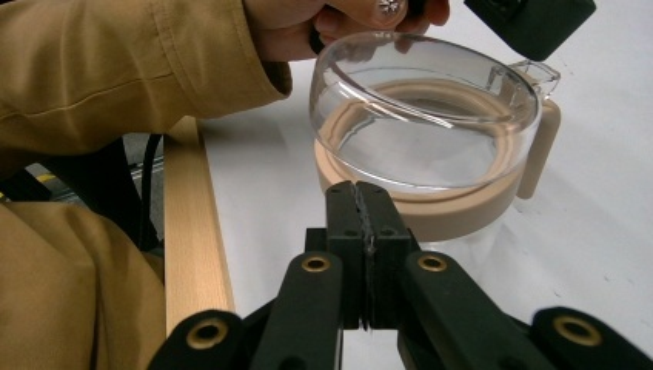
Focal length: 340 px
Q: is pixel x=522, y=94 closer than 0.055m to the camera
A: No.
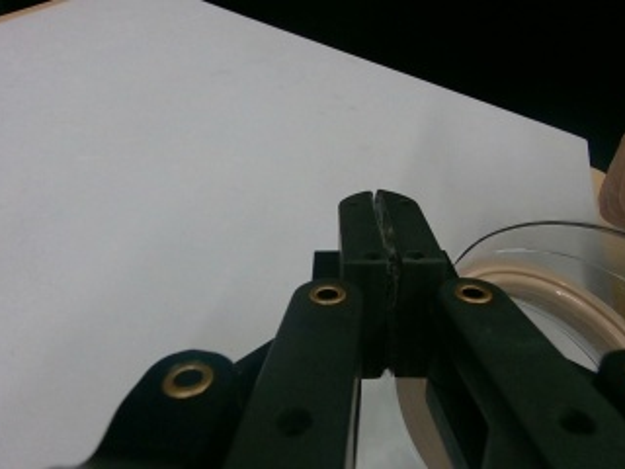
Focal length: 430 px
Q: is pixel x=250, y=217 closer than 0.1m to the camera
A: No.
